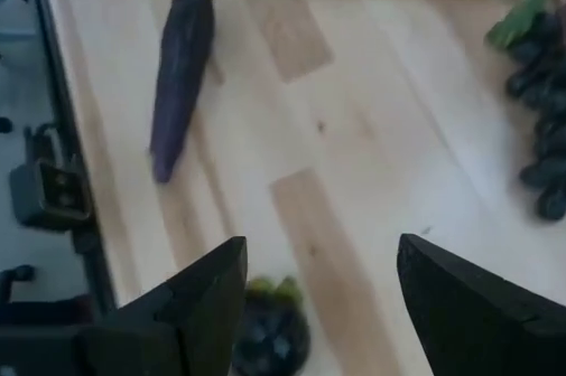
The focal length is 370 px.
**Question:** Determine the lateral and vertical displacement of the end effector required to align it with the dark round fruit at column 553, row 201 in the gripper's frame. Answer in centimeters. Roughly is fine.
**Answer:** right: 15 and down: 3

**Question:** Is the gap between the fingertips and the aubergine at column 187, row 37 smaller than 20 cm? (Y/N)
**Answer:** N.

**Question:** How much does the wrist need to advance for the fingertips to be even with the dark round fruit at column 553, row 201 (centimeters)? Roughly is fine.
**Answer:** 11

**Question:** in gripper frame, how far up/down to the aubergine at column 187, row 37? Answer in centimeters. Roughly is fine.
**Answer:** up: 7

